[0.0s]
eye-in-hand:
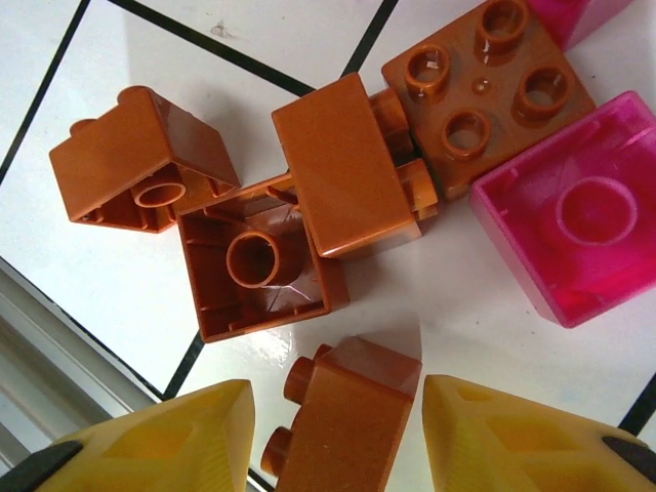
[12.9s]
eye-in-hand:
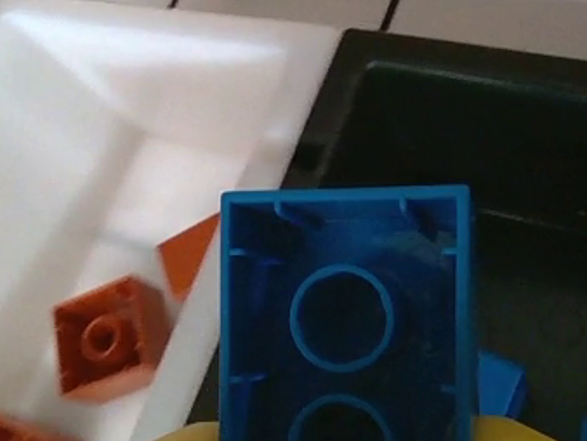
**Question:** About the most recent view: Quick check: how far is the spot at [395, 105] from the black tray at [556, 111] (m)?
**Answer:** Looks like 0.037 meters.

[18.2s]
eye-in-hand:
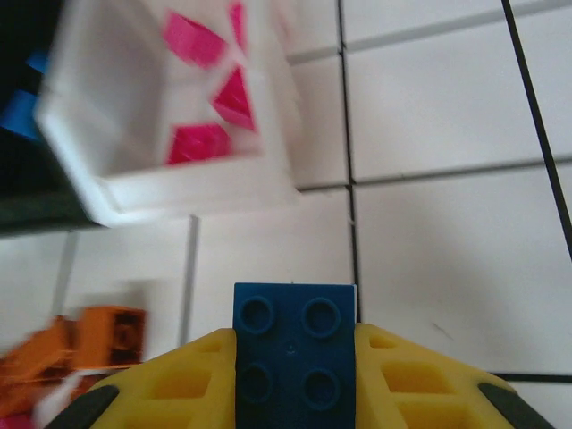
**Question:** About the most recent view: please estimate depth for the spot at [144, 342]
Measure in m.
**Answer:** 0.207 meters from the camera.

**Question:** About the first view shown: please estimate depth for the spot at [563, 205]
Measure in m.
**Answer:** About 0.076 meters from the camera.

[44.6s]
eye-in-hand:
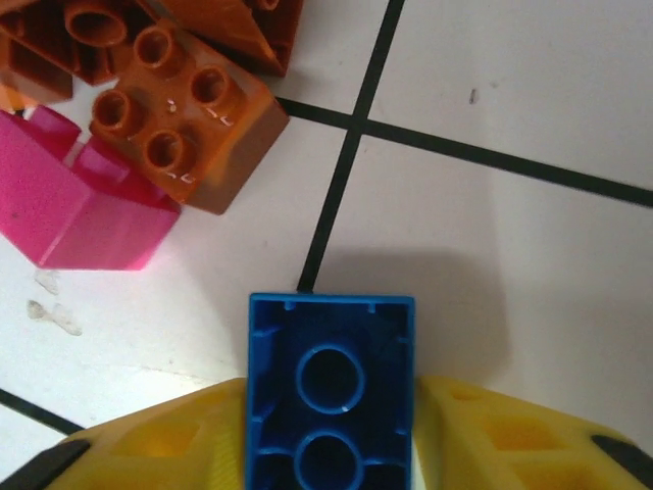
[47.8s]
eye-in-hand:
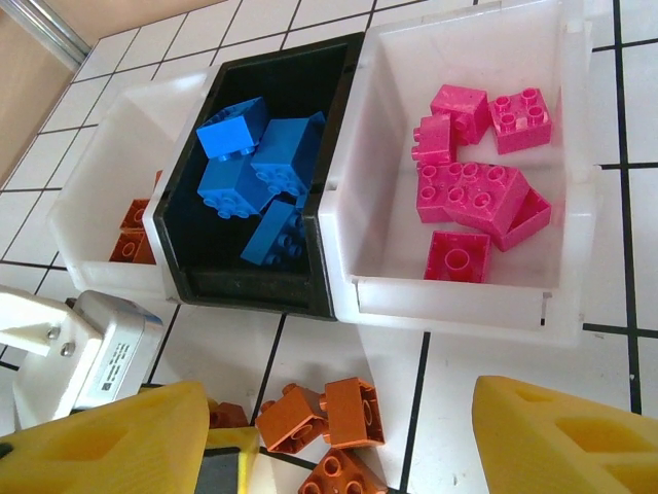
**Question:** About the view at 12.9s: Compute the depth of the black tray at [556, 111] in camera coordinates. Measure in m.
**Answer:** 0.141 meters or so.

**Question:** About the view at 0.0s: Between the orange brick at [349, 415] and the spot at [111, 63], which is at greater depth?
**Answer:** My answer is the spot at [111, 63].

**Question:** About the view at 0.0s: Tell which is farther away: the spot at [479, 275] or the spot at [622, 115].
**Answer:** It would be the spot at [479, 275].

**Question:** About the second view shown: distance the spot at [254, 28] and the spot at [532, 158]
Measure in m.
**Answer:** The distance is about 0.076 meters.

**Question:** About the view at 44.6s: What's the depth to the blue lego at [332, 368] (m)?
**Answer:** About 0.085 meters.

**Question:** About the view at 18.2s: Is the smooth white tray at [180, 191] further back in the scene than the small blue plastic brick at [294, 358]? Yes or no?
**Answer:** Yes.

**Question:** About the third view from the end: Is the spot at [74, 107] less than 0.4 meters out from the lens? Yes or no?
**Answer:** Yes.

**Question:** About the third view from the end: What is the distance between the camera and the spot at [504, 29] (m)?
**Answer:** 0.207 meters or so.

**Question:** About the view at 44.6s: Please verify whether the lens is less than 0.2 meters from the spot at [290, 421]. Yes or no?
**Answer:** Yes.

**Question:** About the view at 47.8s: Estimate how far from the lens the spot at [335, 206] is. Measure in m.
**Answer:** I'd say 0.205 meters.

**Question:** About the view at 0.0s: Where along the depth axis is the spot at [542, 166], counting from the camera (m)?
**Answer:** Estimated at 0.081 meters.

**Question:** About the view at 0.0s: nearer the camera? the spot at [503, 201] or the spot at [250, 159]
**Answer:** That's the spot at [503, 201].

